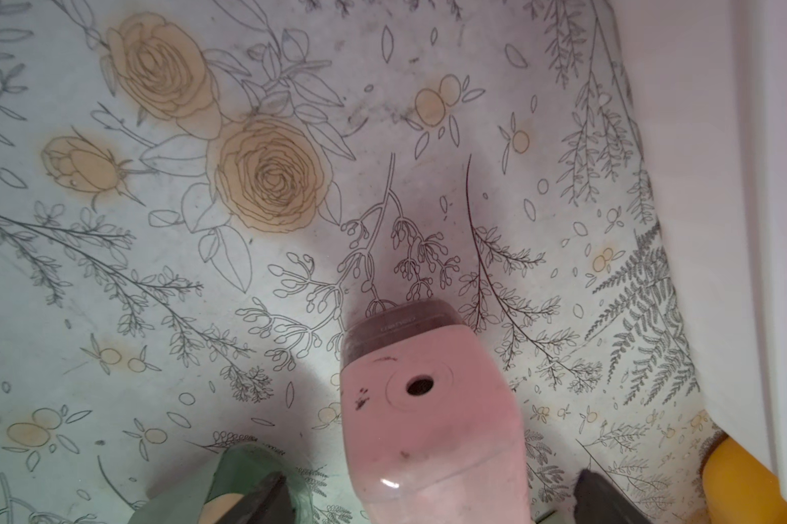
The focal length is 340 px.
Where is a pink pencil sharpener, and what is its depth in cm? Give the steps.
Pixel: (431, 414)
Edge pixels: (349, 470), (517, 405)
Size in the image = √((517 − 349)² + (470 − 405)²) = 180 px
Actual size ≈ 5.4 cm
Depth = focal length × actual size ÷ size in the image = 340 × 5.4 ÷ 180 = 10.2 cm
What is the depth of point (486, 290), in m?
0.172
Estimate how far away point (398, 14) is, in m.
0.120
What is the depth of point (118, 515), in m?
0.161
